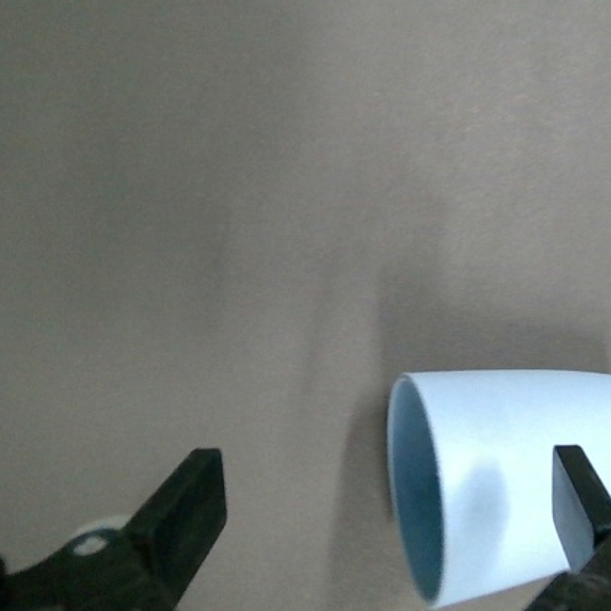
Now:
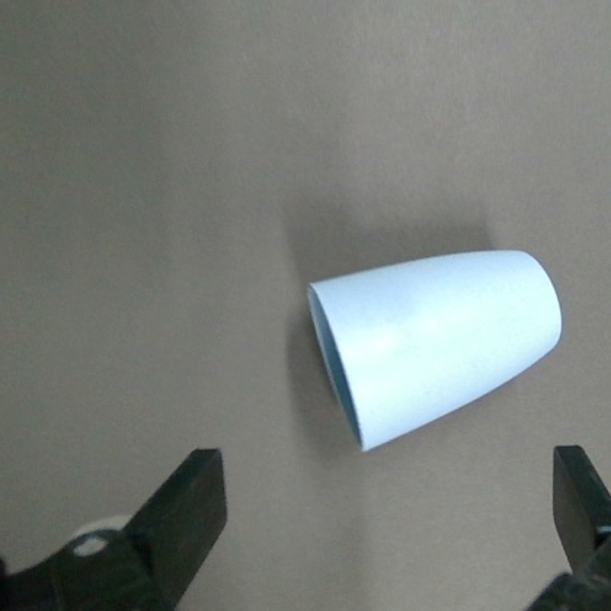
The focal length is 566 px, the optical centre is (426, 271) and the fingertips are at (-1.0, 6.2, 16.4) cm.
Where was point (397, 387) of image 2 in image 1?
[501, 528]
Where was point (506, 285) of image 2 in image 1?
out of view
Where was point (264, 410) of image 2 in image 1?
[304, 505]
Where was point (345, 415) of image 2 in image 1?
[402, 540]
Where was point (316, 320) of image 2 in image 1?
[394, 413]
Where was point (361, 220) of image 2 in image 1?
[464, 307]
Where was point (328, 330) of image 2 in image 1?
[424, 434]
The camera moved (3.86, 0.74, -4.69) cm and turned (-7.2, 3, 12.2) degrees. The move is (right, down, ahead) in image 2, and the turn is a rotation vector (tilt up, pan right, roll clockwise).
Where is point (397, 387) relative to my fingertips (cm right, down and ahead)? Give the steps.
Match in image 1: (501, 528)
Lens distortion: small
Without the rotation = (501, 528) rotated by (7.2, -3, -12.2) degrees = (511, 428)
Shift in x = 511 - 397 = 114 px
Pixels from centre = 511 - 426 = 85 px
Depth = (focal length × move right - pixels from centre × move ahead) / shift = (566 × 3.86 - 85 × (-4.69)) / 114 = (2184.76 - (-398.65)) / 114 = 2583.41 / 114 = 22.7 cm
Right of the camera = (x - centre x) × depth / focal length = (397 - 426) × 22.7 / 566 = -1.2 cm
Down from the camera = (y - centre y) × depth / focal length = (387 - 271) × 22.7 / 566 = 4.7 cm
From the fingertips = (right, down, depth) - fingertips = (-1.2, 4.7, 22.7) - (-1.0, 6.2, 16.4) = (-0.2, -1.5, 6.3) cm
Would the fingertips close on that exact spot? no
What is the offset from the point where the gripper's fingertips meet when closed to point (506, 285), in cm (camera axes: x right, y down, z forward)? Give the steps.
Match in image 1: out of view, so can't triangulate
Depth by eye ≈ 25.3 cm
Right of the camera = (x - centre x) × depth / focal length = (506 - 426) × 25.3 / 566 = 3.6 cm
Down from the camera = (y - centre y) × depth / focal length = (285 - 271) × 25.3 / 566 = 0.6 cm
From the fingertips = (right, down, depth) - fingertips = (3.6, 0.6, 25.3) - (-1.0, 6.2, 16.4) = (4.6, -5.6, 8.9) cm
Would the fingertips close on that exact spot? no
